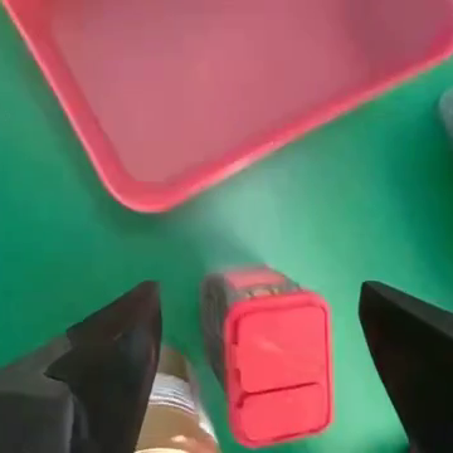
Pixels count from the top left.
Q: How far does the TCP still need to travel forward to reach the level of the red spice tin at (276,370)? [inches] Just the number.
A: 0.9
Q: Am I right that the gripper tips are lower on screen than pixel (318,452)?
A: no
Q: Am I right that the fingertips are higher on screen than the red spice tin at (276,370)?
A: yes
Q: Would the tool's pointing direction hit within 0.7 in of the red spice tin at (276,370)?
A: no
